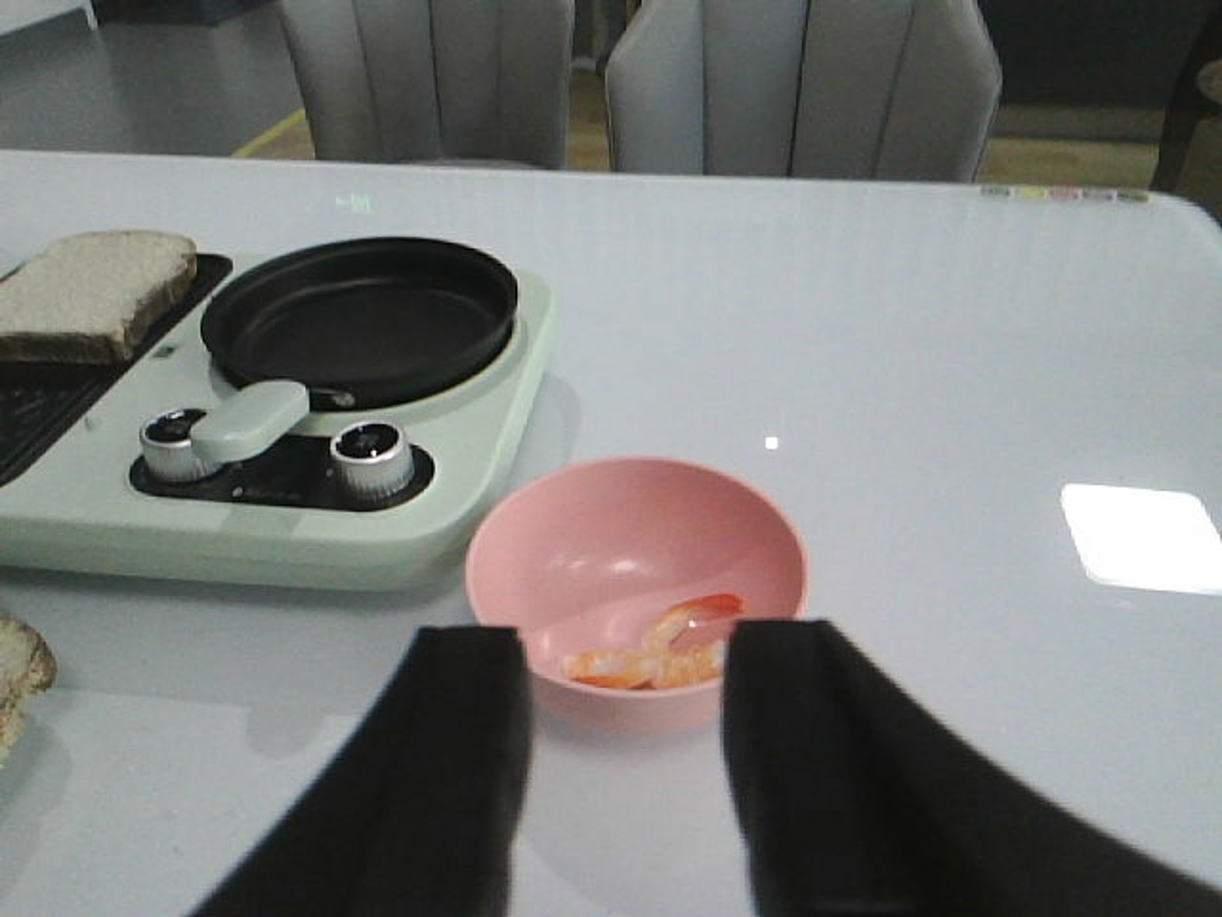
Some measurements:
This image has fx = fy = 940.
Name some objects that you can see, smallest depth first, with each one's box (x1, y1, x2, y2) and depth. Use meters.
- shrimp: [561, 594, 745, 690], 0.376 m
- pink bowl: [466, 458, 808, 732], 0.411 m
- bread slice: [0, 231, 197, 363], 0.517 m
- black frying pan: [200, 237, 517, 411], 0.529 m
- gray chair: [605, 0, 1001, 181], 1.256 m
- gray chair: [281, 0, 575, 168], 1.691 m

